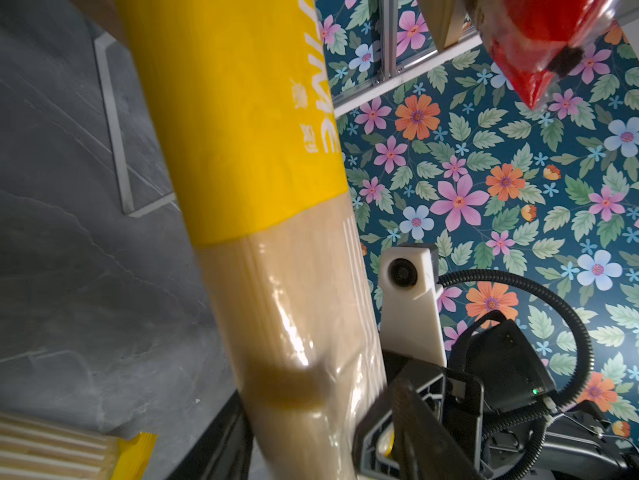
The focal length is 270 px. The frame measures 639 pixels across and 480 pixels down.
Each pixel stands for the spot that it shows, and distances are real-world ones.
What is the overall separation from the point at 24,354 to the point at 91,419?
0.062 meters

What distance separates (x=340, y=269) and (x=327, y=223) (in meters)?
0.017

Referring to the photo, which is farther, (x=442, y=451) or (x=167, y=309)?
(x=167, y=309)

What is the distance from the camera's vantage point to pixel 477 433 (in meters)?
0.156

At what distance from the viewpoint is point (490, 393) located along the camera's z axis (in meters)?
0.220

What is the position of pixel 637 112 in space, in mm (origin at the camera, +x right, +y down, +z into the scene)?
(741, -276, 603)

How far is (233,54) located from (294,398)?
88 millimetres

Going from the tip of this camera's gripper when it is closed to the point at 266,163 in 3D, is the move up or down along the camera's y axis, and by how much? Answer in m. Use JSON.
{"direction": "up", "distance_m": 0.071}

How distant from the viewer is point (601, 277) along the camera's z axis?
605 mm

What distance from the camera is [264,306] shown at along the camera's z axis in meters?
0.072

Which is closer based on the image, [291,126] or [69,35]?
[291,126]

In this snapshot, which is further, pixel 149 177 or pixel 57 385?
pixel 149 177

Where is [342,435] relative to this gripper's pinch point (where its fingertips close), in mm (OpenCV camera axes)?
(6, 15, 4)

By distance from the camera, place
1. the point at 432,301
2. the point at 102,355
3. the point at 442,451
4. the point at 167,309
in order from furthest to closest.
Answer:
the point at 167,309, the point at 102,355, the point at 432,301, the point at 442,451

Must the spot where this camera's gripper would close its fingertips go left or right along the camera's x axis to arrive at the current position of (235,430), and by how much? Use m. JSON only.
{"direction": "left", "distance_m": 0.024}

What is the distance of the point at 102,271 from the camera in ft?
0.788

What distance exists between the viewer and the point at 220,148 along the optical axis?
67 mm

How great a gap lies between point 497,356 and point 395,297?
0.377 ft

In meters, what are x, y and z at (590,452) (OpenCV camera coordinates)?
(0.305, 0.222, 0.288)

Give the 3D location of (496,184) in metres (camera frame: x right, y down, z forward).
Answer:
(0.455, -0.132, 0.672)

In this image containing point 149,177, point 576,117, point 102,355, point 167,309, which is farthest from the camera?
point 576,117

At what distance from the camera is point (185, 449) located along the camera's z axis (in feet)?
0.839

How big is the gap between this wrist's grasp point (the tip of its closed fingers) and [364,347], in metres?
0.027

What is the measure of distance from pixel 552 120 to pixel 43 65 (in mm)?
927

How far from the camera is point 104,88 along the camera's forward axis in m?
0.309

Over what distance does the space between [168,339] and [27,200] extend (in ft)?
0.511

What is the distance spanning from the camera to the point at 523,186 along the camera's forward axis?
2.150ft
